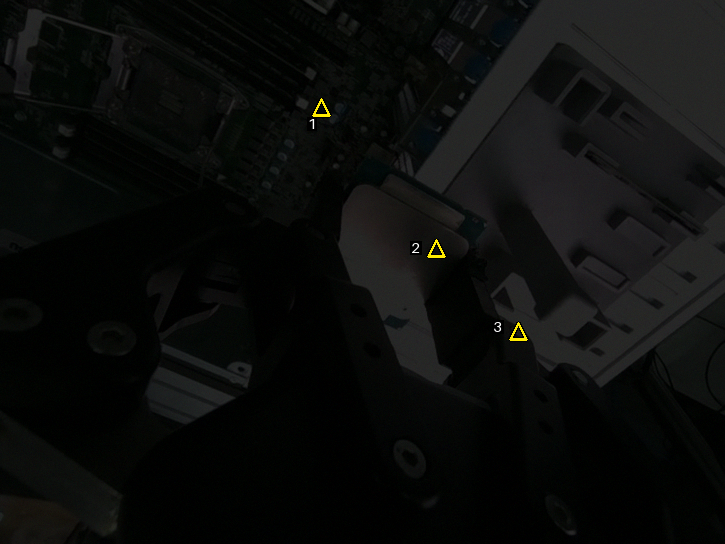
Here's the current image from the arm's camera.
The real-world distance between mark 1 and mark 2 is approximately 9 inches.
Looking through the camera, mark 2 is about 6 inches away.
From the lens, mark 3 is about 5 inches away.
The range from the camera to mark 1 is 14 inches.
